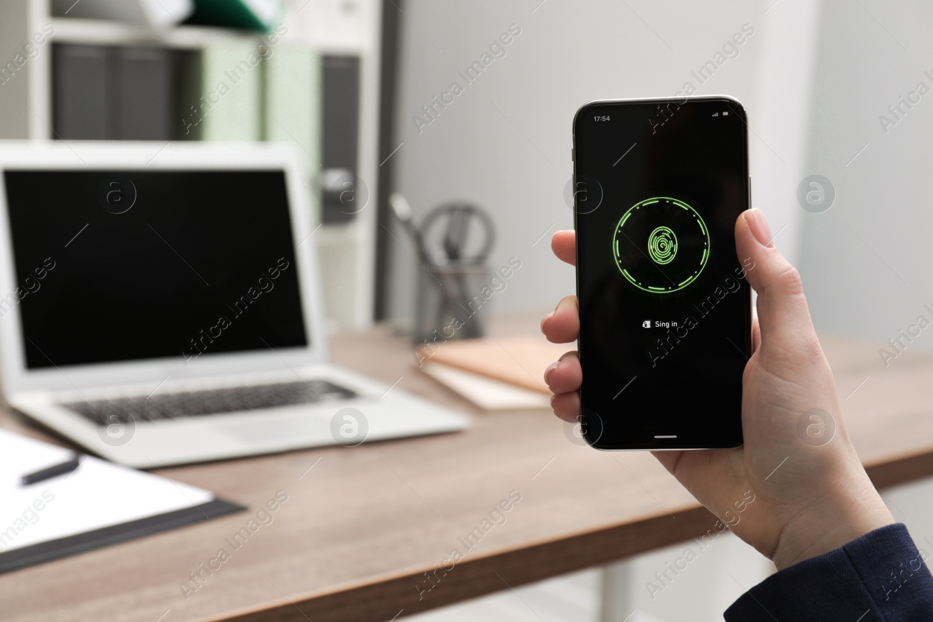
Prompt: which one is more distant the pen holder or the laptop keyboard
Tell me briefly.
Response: Farther: the pen holder

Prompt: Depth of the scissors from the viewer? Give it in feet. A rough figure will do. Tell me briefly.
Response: I'd say 5 feet.

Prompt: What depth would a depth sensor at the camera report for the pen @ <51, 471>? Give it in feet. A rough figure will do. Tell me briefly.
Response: I'd say 3 feet.

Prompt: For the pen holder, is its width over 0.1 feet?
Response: Yes

